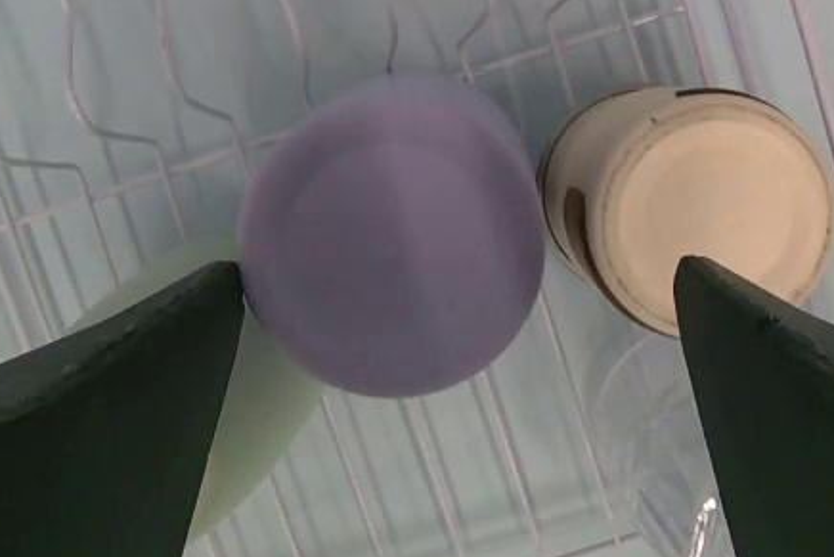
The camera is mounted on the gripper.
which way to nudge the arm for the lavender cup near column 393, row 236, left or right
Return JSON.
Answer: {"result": "left"}
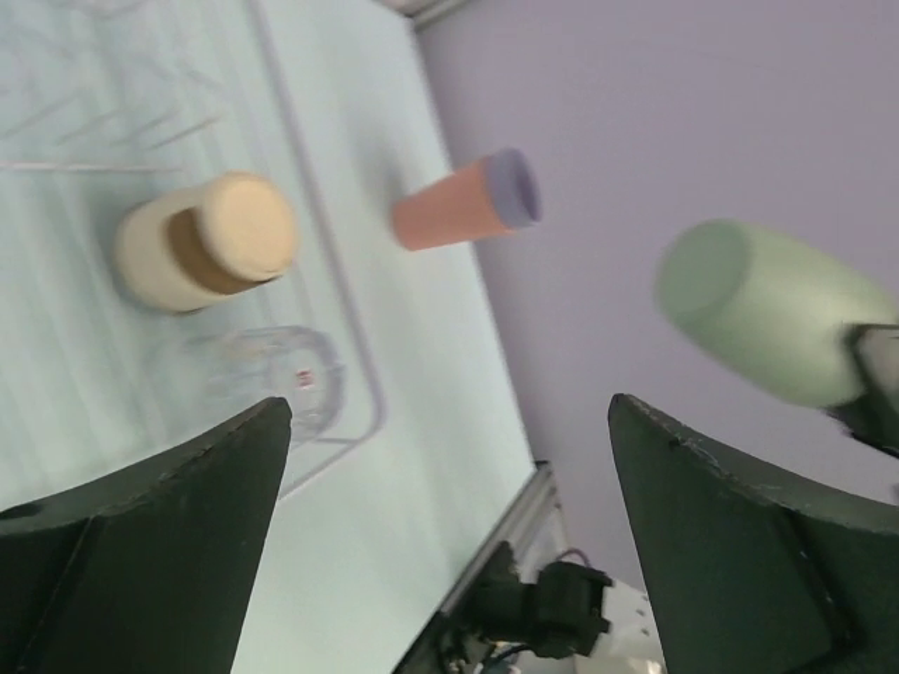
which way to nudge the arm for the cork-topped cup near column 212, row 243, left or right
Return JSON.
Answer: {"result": "left"}
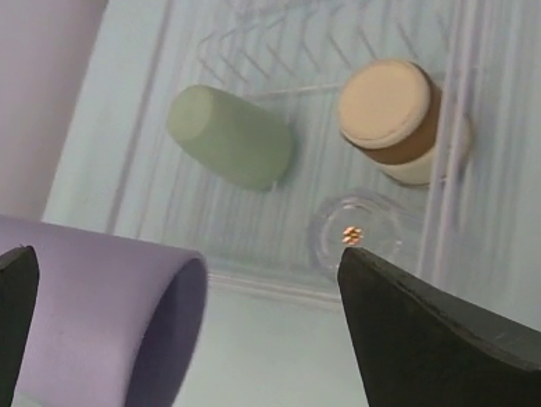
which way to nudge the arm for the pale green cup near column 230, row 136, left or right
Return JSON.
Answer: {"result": "right"}
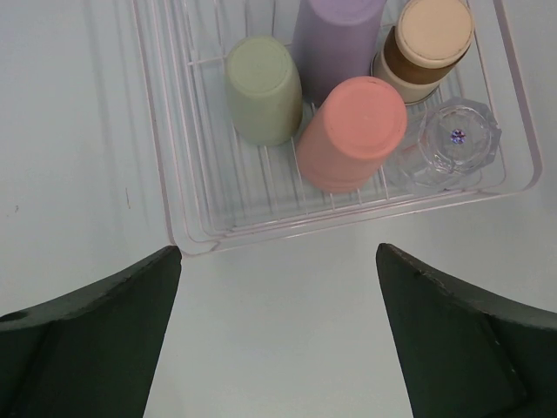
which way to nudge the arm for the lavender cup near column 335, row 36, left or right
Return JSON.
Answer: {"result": "right"}
